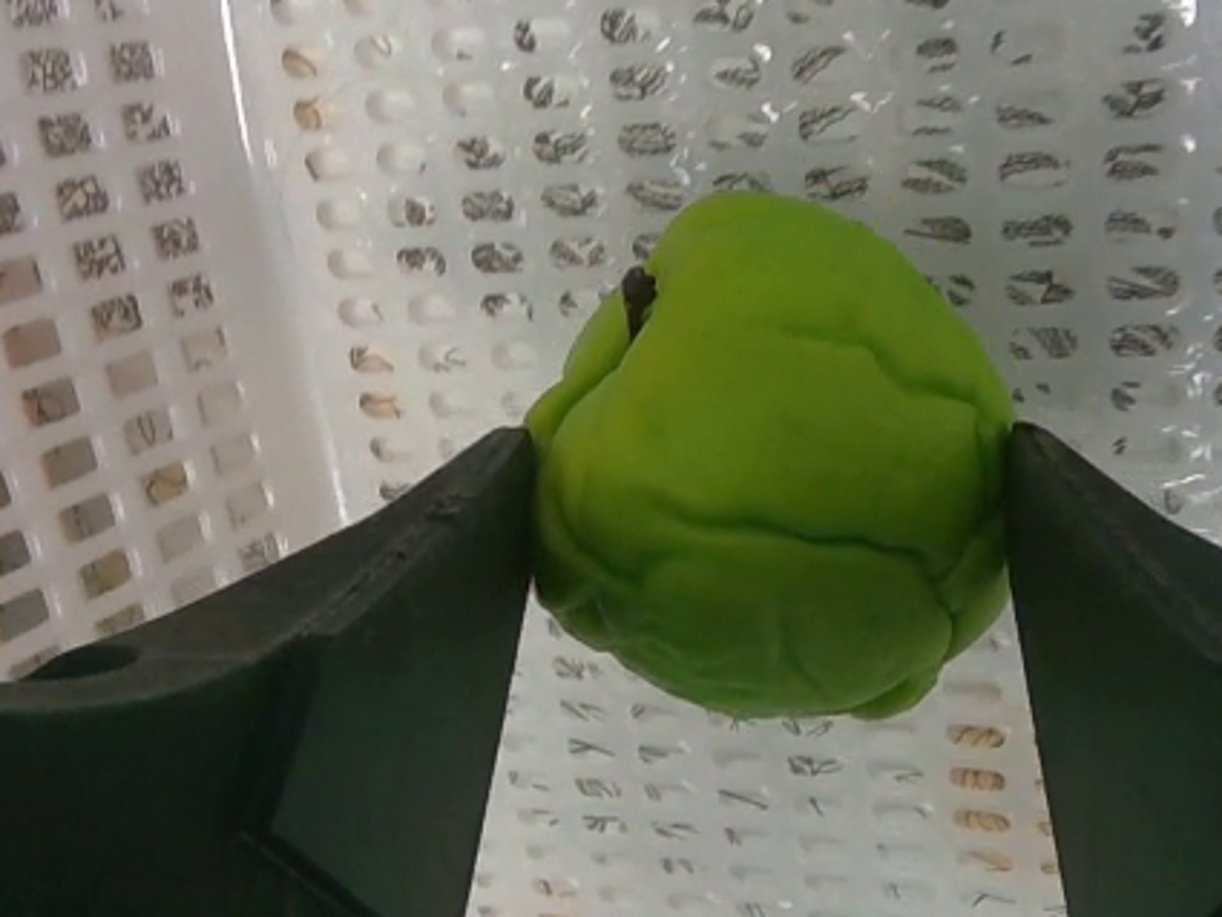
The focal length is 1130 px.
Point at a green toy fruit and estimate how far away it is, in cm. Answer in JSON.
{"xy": [769, 452], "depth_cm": 13.0}
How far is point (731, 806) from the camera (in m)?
0.23
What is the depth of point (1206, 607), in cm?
8.7
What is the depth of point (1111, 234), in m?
0.18
